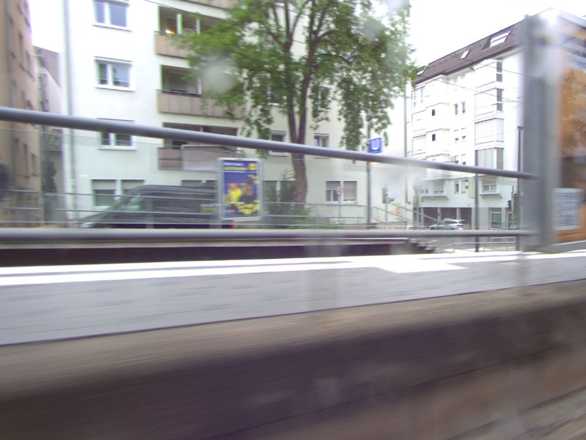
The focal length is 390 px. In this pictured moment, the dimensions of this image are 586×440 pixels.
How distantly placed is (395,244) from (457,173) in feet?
103

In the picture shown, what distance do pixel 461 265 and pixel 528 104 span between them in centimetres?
169

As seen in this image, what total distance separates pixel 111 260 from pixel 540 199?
31.0 feet

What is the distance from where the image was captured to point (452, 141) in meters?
41.6

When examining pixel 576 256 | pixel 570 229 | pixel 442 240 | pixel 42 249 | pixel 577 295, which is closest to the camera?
pixel 577 295

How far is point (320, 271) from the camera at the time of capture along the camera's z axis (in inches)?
139

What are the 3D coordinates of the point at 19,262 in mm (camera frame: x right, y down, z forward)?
(-6044, 897, 9106)

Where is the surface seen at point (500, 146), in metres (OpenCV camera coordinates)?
(20.05, -6.85, 36.11)

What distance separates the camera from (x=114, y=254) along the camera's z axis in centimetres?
991

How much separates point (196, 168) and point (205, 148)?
50.8 inches

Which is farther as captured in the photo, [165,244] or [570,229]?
[165,244]

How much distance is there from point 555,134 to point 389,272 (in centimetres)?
174

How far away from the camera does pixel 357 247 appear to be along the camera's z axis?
12.9 meters

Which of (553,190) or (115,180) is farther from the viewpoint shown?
(115,180)

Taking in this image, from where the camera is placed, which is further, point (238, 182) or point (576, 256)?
point (238, 182)

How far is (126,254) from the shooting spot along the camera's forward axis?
9974 mm

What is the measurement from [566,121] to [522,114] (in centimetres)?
44

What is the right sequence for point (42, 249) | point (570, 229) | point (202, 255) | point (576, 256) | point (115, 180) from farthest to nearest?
point (115, 180) → point (202, 255) → point (42, 249) → point (576, 256) → point (570, 229)

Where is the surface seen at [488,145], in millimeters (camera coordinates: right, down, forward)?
(18842, -6925, 36017)

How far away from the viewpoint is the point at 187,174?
20.7 meters

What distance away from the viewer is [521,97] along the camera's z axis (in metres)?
2.94

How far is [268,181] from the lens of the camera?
2268 cm

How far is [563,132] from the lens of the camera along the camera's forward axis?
302cm
